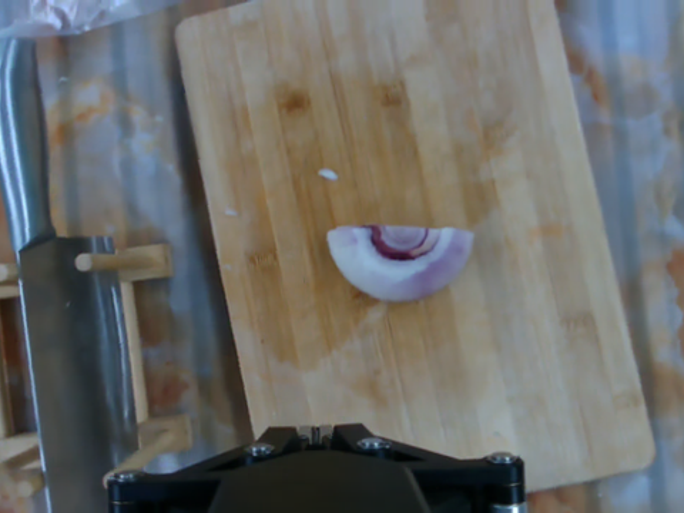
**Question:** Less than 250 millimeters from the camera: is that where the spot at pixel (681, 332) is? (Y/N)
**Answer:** N.

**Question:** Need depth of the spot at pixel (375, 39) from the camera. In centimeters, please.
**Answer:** About 41.0 centimeters.

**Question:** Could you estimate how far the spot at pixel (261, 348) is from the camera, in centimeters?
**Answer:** About 40.9 centimeters.

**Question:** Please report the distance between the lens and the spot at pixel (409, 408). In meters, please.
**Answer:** About 0.401 meters.

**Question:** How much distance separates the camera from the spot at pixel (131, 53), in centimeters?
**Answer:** About 43.9 centimeters.

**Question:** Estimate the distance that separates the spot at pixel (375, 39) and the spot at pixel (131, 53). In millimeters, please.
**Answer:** About 167 millimeters.

